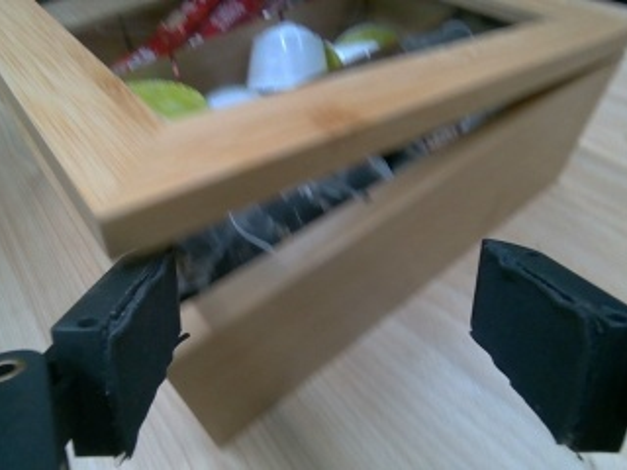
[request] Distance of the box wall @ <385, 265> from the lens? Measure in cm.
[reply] ~15.8 centimetres
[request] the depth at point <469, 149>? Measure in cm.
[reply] ~15.4 centimetres
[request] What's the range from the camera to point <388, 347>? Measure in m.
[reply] ~0.184 metres
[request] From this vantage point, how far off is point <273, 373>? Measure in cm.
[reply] ~14.9 centimetres
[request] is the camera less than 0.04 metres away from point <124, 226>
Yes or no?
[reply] No
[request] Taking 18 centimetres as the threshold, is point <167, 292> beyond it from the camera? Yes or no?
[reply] No
